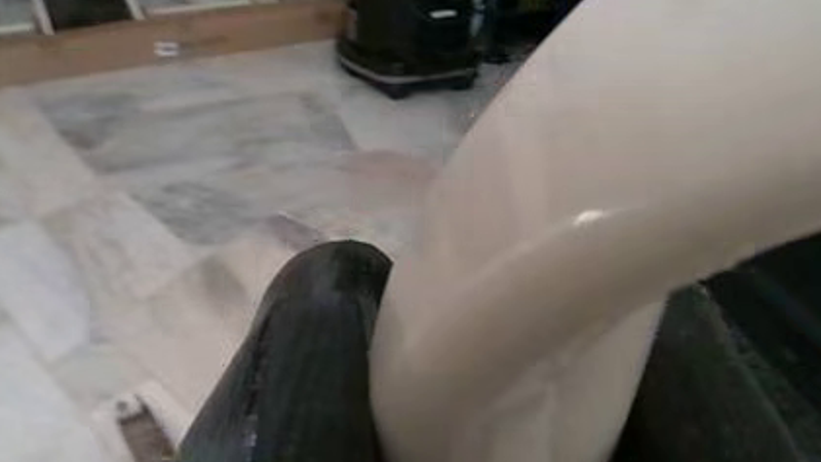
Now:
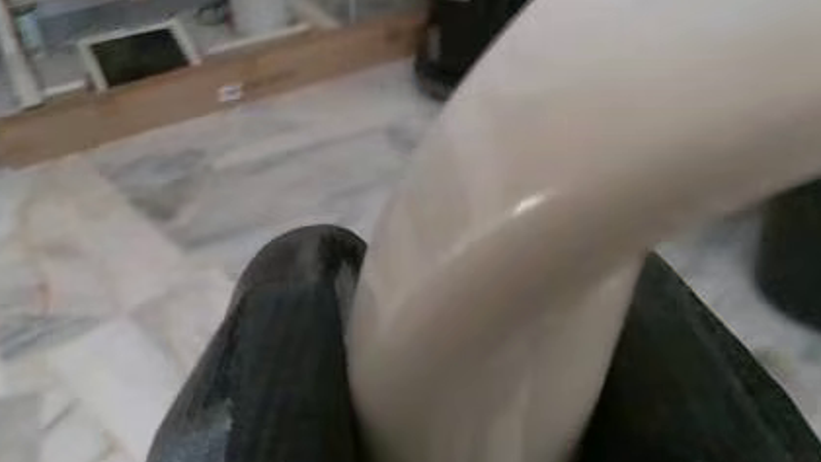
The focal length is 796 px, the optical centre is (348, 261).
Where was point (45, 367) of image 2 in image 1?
out of view
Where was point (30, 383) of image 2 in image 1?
out of view
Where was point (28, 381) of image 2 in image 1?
out of view
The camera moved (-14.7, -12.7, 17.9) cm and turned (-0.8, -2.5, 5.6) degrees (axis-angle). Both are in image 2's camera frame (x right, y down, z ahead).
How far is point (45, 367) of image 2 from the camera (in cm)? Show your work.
In image 1: out of view, so can't triangulate
Depth ≈ 116.2 cm
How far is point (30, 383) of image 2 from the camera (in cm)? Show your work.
In image 1: out of view, so can't triangulate
Depth ≈ 113.9 cm
